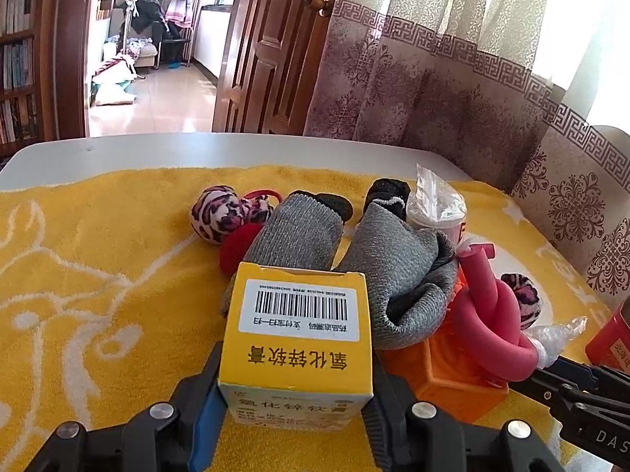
Should a person facing the camera turn left to look at the orange block at [442, 375]?
Answer:
Yes.
If you swept your gaze across the photo from one side edge to the other, which edge, right or left, should you start from to reach the orange block at [442, 375] as early as possible?
Answer:
Right.
